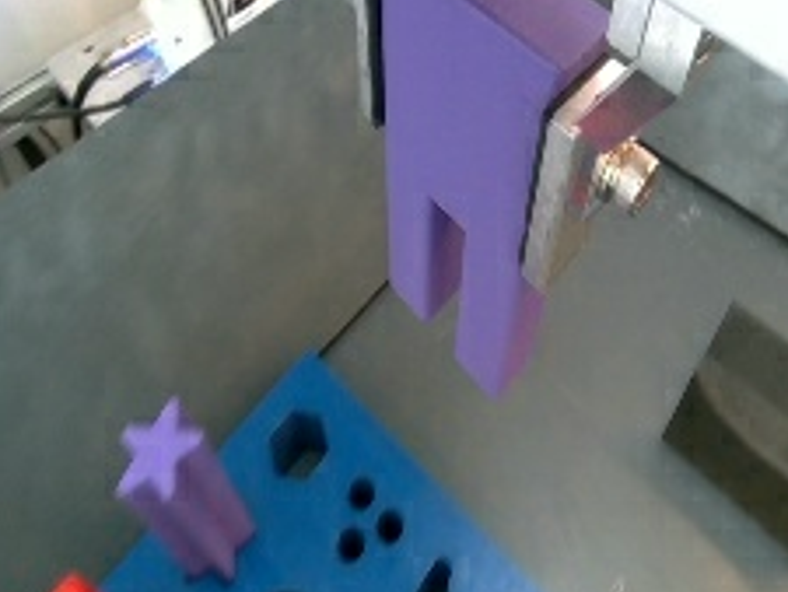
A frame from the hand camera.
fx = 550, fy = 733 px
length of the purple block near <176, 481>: 0.10 m
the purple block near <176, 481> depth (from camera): 0.28 m
